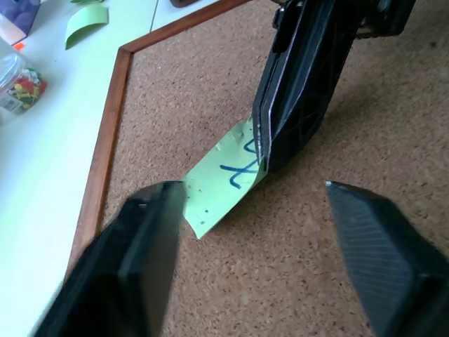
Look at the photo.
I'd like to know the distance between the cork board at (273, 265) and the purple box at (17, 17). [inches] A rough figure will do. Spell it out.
Twenty-two inches.
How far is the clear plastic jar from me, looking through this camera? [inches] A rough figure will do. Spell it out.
Twelve inches.
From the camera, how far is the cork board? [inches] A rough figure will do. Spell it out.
Five inches.
